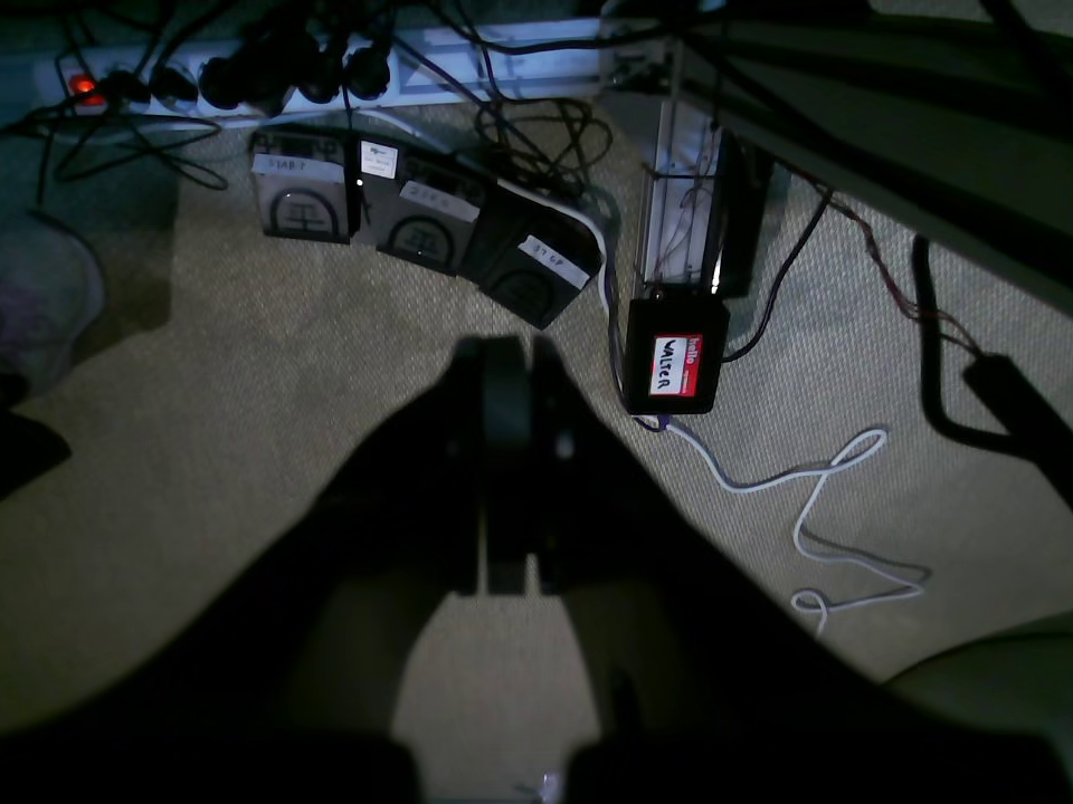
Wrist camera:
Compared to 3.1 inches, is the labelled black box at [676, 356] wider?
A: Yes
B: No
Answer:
A: Yes
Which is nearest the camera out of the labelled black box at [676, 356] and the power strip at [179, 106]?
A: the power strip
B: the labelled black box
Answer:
A: the power strip
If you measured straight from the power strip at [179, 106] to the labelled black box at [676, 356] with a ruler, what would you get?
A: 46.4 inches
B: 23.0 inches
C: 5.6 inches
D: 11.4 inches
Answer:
B: 23.0 inches
